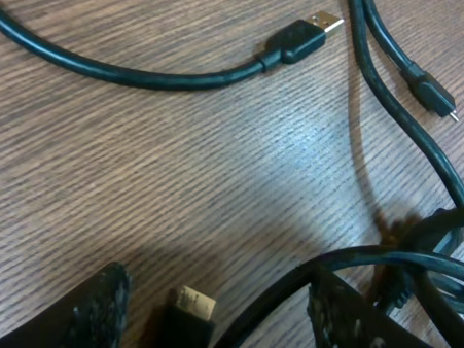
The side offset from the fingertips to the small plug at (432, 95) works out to 0.102 m to the right.
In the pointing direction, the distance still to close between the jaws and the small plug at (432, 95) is 0.087 m.
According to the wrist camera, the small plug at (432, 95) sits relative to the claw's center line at 0.032 m up.
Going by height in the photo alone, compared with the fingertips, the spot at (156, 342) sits lower.
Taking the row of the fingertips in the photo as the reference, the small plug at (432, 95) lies above it.
